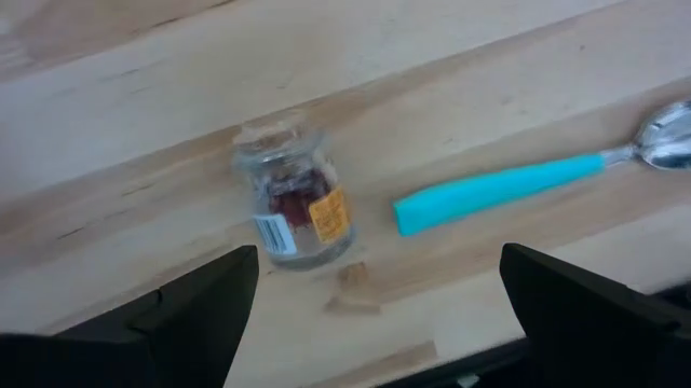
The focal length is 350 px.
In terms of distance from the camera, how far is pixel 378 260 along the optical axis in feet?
0.635

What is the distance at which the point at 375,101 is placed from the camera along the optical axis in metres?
0.160

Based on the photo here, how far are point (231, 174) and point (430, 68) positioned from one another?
104 mm

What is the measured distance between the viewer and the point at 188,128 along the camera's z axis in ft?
0.510

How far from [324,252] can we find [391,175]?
0.187ft

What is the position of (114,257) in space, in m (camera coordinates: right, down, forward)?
(-0.119, 0.030, 0.176)

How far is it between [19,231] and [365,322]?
18.2 cm

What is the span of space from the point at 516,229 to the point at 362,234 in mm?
89

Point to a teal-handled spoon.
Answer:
[497, 192]

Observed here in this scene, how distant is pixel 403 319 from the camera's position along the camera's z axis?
0.212 m

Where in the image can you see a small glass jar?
[294,208]

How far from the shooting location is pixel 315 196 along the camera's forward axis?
0.135 metres

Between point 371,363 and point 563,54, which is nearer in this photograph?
point 563,54

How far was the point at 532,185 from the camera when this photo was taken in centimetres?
17.4

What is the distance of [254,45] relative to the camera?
14.6 cm

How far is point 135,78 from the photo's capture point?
145 mm

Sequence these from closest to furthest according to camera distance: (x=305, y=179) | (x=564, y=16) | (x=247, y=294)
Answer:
(x=247, y=294) → (x=305, y=179) → (x=564, y=16)

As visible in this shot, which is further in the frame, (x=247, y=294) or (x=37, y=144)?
(x=37, y=144)

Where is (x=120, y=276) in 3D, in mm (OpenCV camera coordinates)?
(-119, 41, 181)
